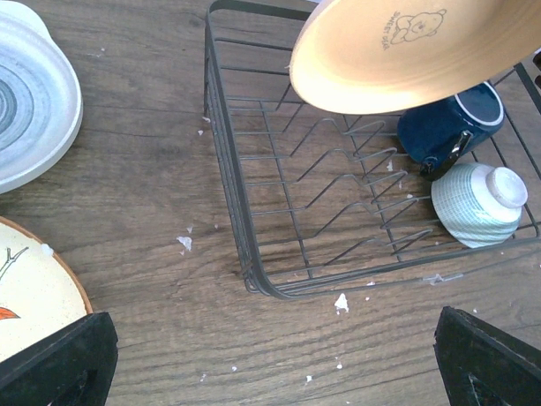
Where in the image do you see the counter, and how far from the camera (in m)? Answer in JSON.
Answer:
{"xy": [138, 185], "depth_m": 0.320}

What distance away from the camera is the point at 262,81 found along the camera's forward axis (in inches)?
16.78

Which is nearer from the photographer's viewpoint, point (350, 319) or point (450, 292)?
point (350, 319)

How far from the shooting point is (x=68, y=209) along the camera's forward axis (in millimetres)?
291

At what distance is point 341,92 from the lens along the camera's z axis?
0.999 feet

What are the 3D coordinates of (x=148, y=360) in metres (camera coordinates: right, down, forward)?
(-0.095, 0.122, 0.267)

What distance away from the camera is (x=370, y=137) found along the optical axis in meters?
0.45

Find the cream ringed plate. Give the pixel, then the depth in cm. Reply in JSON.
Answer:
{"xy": [23, 106], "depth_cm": 30.3}

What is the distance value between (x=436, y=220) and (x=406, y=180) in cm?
6.5

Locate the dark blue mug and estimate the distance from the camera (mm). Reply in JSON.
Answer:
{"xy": [447, 124], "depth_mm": 381}

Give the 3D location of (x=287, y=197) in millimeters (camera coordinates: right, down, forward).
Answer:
(18, -6, 368)

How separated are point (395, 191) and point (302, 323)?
209 millimetres

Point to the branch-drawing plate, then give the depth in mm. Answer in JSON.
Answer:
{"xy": [23, 300], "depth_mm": 244}

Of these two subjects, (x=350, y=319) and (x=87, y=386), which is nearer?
(x=87, y=386)

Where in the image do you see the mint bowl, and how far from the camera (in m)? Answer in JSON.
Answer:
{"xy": [477, 203], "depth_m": 0.377}

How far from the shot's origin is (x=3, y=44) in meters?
0.32

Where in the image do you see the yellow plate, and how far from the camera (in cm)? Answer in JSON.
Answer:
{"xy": [402, 53], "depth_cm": 27.8}

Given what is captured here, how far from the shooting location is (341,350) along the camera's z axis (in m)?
0.32

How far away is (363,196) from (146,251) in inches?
9.72

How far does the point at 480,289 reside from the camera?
410 millimetres

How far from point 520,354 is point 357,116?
42.6 centimetres

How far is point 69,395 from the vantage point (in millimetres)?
80

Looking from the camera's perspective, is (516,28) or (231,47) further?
(231,47)
